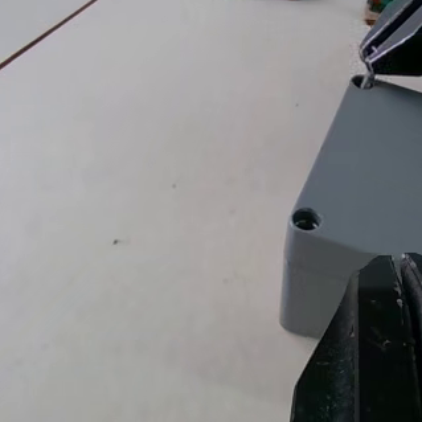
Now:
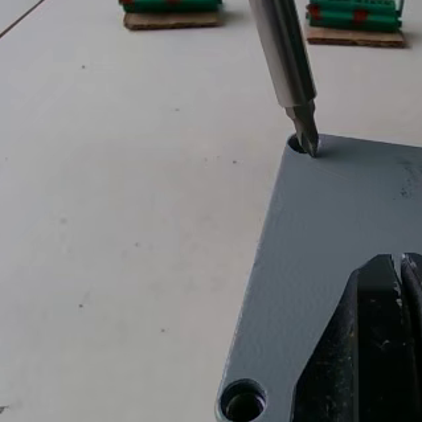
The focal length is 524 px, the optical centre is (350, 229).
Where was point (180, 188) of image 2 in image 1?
[253, 117]
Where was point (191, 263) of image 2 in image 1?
[256, 171]
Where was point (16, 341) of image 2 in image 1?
[127, 202]
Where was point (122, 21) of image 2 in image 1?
out of view
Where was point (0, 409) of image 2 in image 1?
[115, 242]
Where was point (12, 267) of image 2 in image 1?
[126, 153]
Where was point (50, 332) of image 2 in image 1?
[151, 200]
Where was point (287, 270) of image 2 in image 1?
[340, 159]
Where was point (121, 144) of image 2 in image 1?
[210, 79]
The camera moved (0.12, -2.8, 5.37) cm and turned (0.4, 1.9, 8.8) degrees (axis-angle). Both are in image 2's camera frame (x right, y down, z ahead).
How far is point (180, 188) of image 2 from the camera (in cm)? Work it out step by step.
Same point in image 1: (253, 117)
Lens distortion: small
Without the rotation = (253, 117) rotated by (-0.4, -1.9, -8.8) degrees = (219, 138)
Parallax in y = 138 − 188 = -50 px
Pixels from centre = 138 − 229 = -91 px
Depth = (focal length × move down − pixels from centre × move ahead) ÷ parallax = (524 × (-2.8) − (-91) × 5.37) ÷ (-50) = (-1467.2 − (-488.67)) ÷ (-50) = -978.53 ÷ (-50) = 19.6 cm
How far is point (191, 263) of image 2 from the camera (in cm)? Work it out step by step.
Same point in image 1: (256, 171)
Lens distortion: small
Without the rotation = (256, 171) rotated by (-0.4, -1.9, -8.8) degrees = (231, 191)
Parallax in y = 191 − 263 = -72 px
Pixels from centre = 191 − 229 = -38 px
Depth = (focal length × move down − pixels from centre × move ahead) ÷ parallax = (524 × (-2.8) − (-38) × 5.37) ÷ (-72) = (-1467.2 − (-204.06)) ÷ (-72) = -1263.14 ÷ (-72) = 17.5 cm
